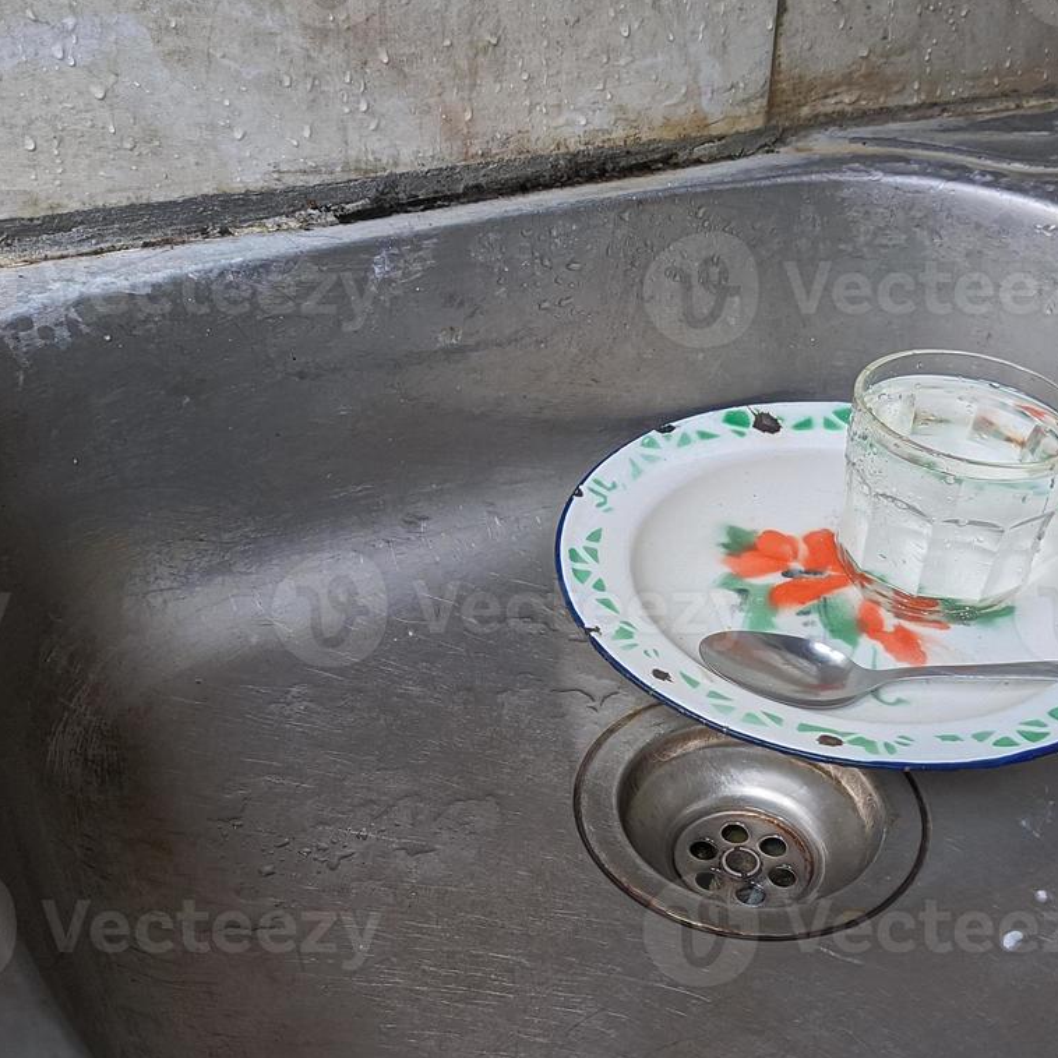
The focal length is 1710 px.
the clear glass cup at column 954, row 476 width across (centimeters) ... 7.4
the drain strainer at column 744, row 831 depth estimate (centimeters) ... 57.3
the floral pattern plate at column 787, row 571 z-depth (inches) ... 23.6
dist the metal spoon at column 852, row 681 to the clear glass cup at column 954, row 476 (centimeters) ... 7.4
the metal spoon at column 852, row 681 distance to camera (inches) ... 21.6
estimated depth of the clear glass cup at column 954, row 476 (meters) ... 0.550
